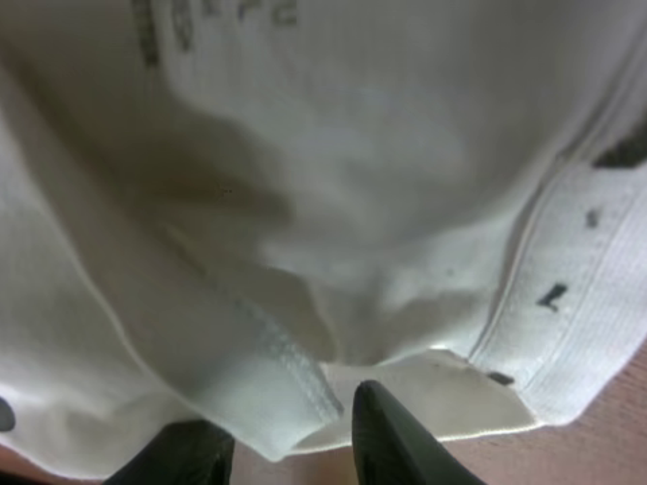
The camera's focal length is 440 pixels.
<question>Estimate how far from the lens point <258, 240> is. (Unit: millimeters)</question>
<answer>69</answer>
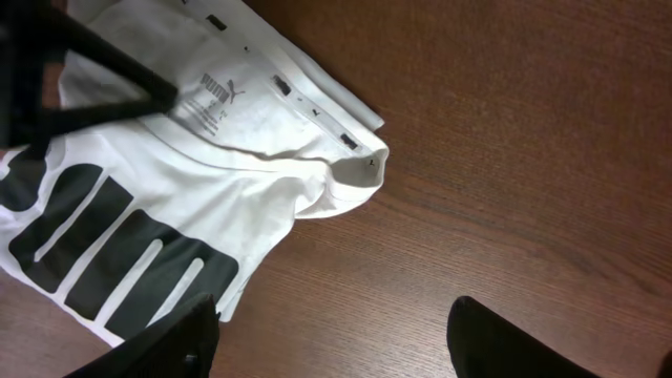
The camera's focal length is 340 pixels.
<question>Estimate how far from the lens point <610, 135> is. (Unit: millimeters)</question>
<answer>253</answer>
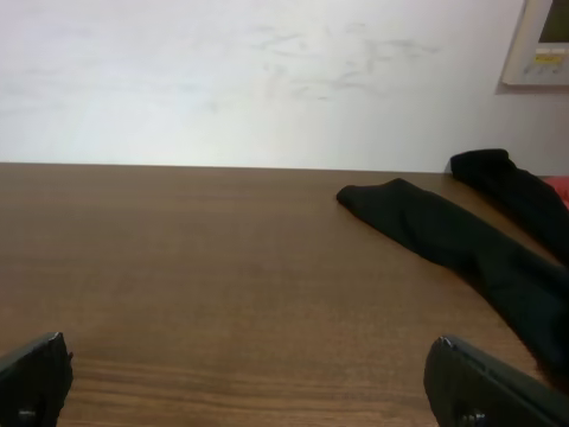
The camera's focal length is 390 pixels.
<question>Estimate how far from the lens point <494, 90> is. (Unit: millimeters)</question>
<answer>597</answer>
